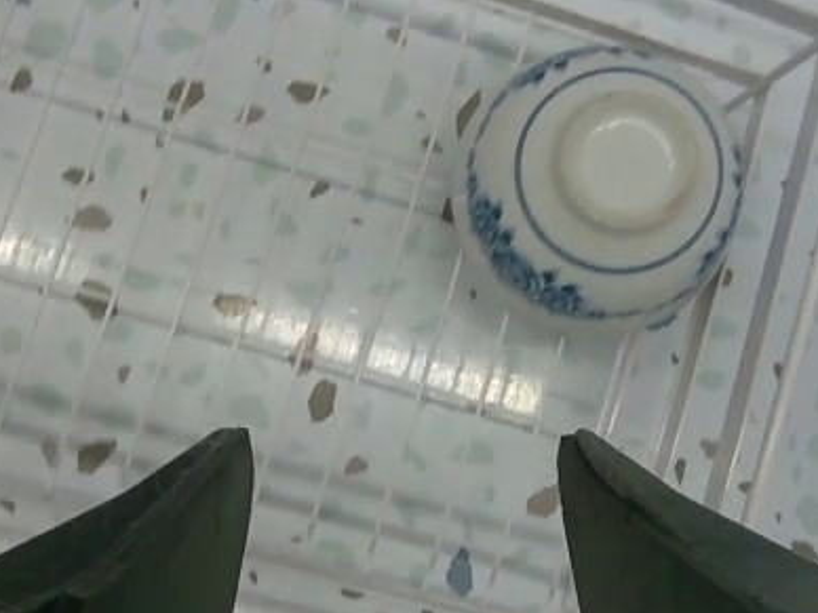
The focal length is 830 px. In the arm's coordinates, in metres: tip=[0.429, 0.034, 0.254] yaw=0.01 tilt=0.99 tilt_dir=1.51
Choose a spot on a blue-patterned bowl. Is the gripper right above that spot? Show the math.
Blue-patterned bowl: at (601, 184)
Going straight down, the gripper lands at: (353, 441)
Offset right in the image ≈ 0.082 m
Offset up in the image ≈ 0.089 m
Image right, in the arm's axes = (cos(yaw), sin(yaw)) = (cos(0.01), sin(0.01)) = (1.000, 0.010)
Image up, in the arm's axes = (-sin(yaw), cos(yaw)) = (-0.010, 1.000)
Move = offset right × image right + offset up × image up = 0.082 × (1.000, 0.010) + 0.089 × (-0.010, 1.000) = (0.081, 0.090) m
Target = tip + move = (0.429, 0.034) + (0.081, 0.090) = (0.510, 0.124) m
Length of the move = √(0.081² + 0.090²) = 0.121 m
Lined up (within 0.02 m)? 0.121 ≥ 0.02, so no
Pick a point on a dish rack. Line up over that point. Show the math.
Dish rack: at (140, 205)
Going straight down, the gripper lands at: (353, 441)
Offset right in the image ≈ -0.100 m
Offset up in the image ≈ 0.110 m
Image right, in the arm's axes = (cos(yaw), sin(yaw)) = (cos(0.01), sin(0.01)) = (1.000, 0.010)
Image up, in the arm's axes = (-sin(yaw), cos(yaw)) = (-0.010, 1.000)
Move = offset right × image right + offset up × image up = -0.100 × (1.000, 0.010) + 0.110 × (-0.010, 1.000) = (-0.101, 0.109) m
Target = tip + move = (0.429, 0.034) + (-0.101, 0.109) = (0.328, 0.143) m
Length of the move = √((-0.101)² + 0.109²) = 0.149 m
Lined up already (within 0.02 m)? 0.149 ≥ 0.02, so no
